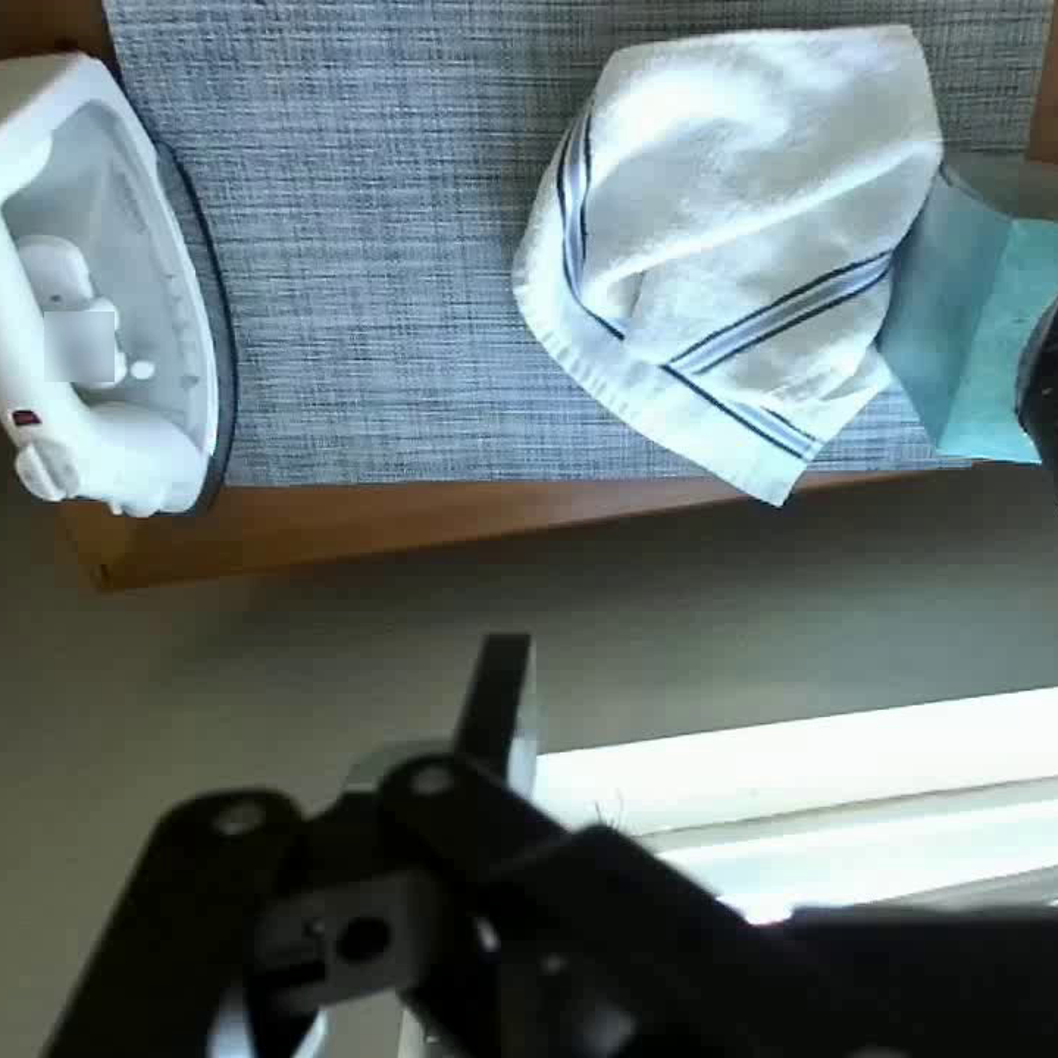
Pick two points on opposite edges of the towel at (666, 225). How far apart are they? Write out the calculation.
Physical size ≈ 18.3 cm
Edges: (535, 196), (889, 276)
Apparent size = √((889 − 535)² + (276 − 196)²) = 363 px
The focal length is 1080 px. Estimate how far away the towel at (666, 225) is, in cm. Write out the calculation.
Depth = focal length × physical size ÷ apparent size = 1080 × 18.3 ÷ 363 = 54.4 cm
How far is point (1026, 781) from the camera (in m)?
0.644
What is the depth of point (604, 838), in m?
0.098
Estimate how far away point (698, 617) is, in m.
0.690
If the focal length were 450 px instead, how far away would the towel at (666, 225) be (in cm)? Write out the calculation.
Depth = focal length × physical size ÷ apparent size = 450 × 18.3 ÷ 363 = 22.7 cm
